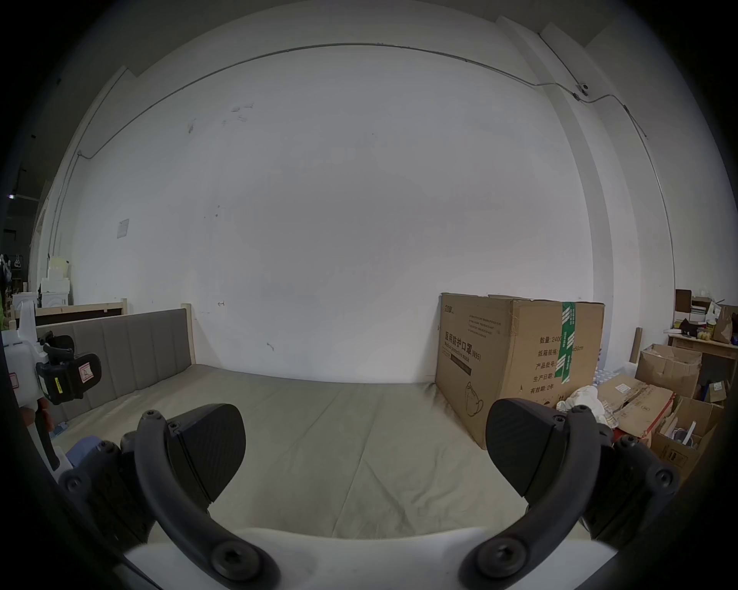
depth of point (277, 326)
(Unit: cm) About 111.8 centimetres.
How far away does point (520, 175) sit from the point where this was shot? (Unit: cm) About 111.2 centimetres.
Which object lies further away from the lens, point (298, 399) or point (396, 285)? Point (396, 285).
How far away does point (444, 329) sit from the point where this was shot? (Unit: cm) About 106.0 centimetres.
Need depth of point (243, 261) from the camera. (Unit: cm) About 110.2 centimetres.
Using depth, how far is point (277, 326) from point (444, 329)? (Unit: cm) About 88.5 centimetres.
